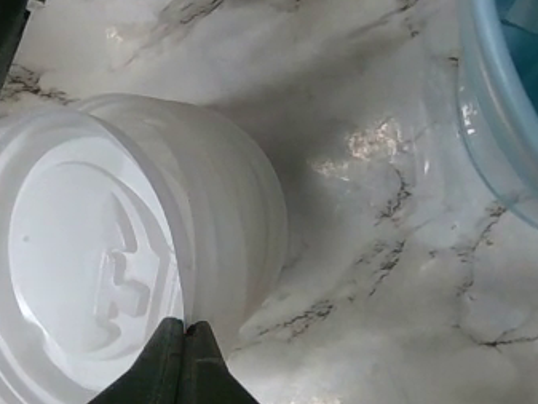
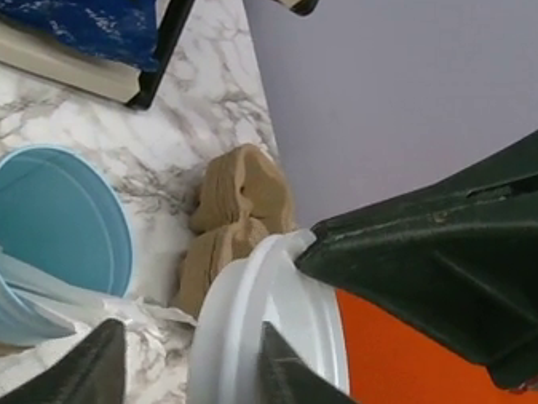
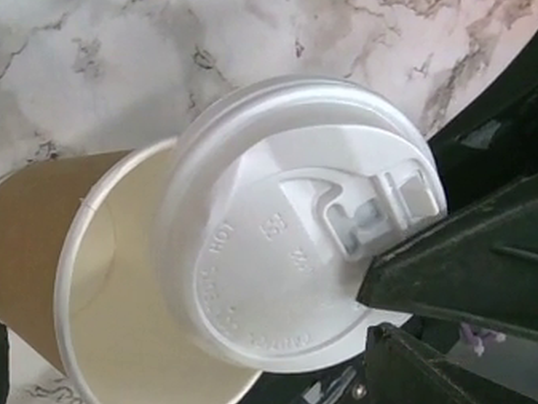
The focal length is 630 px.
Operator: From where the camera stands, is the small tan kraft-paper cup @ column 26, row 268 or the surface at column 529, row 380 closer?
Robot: the small tan kraft-paper cup @ column 26, row 268
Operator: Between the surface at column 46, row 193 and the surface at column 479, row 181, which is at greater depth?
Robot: the surface at column 479, row 181
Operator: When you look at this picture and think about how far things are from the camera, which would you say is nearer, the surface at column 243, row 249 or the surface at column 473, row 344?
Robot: the surface at column 243, row 249
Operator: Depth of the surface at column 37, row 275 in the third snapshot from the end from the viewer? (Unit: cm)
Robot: 18.3 cm
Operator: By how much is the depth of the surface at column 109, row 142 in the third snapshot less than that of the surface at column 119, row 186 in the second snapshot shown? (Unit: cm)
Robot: 35.2 cm
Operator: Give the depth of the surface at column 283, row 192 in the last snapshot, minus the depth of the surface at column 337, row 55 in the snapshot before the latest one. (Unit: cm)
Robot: -75.7 cm
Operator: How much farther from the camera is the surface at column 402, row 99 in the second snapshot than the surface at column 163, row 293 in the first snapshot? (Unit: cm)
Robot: 68.8 cm
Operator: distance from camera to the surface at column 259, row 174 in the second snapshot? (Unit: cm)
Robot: 69.6 cm
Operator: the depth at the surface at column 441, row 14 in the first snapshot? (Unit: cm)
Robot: 22.5 cm
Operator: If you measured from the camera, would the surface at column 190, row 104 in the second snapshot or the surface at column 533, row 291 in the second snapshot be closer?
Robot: the surface at column 533, row 291 in the second snapshot
